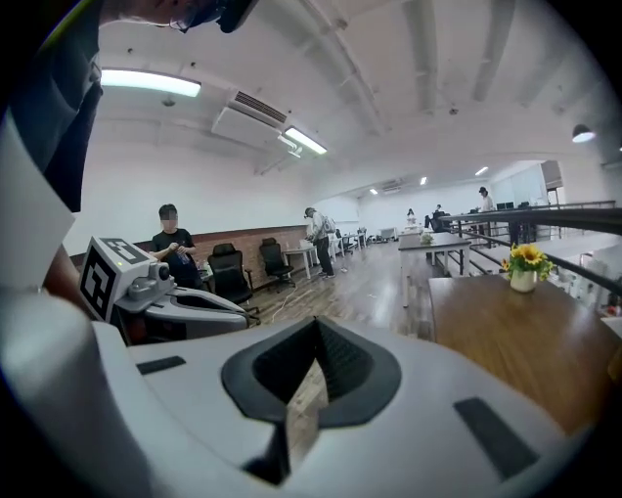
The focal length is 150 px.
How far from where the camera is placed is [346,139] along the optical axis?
3.243 m

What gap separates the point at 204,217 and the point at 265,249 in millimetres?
1430

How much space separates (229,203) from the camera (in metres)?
2.705

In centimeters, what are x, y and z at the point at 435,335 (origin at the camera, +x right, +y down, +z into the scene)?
(34.8, 24.7, 30.1)

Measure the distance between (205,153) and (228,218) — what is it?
4.705 ft

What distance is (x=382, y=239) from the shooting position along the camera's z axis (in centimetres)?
563.7

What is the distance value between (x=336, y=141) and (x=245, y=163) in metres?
2.396

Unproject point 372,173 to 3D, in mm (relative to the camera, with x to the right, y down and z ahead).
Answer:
(1590, -1962, 3376)

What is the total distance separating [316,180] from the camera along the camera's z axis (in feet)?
14.389

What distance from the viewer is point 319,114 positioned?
7.683ft

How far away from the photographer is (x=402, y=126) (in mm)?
2587

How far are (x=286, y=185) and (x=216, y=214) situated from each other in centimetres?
220.2

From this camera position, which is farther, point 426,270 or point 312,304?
point 426,270

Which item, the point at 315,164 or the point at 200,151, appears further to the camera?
the point at 315,164

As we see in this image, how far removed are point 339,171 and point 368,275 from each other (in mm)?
2967

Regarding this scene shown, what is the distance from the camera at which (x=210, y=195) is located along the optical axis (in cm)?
239.1

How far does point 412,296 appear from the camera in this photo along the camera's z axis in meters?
1.753

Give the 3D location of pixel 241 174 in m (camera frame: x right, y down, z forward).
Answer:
(-1.585, -1.662, 2.904)

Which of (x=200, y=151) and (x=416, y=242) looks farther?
(x=200, y=151)

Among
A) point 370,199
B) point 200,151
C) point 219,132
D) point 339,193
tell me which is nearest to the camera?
point 219,132

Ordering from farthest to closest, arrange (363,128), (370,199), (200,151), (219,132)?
(370,199) → (363,128) → (200,151) → (219,132)

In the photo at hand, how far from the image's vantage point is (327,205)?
5256 mm

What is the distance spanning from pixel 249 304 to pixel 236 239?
136.2 cm
